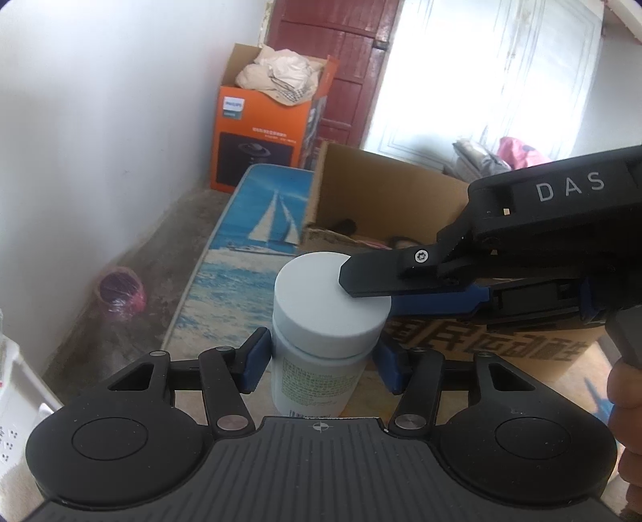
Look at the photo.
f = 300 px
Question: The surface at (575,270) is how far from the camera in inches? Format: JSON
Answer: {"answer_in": 3.0}

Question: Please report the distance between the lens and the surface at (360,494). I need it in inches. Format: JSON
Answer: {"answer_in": 1.6}

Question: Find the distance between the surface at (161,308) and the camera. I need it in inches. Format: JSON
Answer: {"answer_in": 30.2}

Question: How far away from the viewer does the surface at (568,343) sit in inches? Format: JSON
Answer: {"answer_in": 7.7}

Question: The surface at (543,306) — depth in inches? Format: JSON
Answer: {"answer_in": 4.3}

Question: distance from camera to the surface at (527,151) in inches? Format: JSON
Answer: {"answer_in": 33.1}

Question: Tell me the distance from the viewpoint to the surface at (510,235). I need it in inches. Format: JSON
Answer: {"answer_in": 2.6}

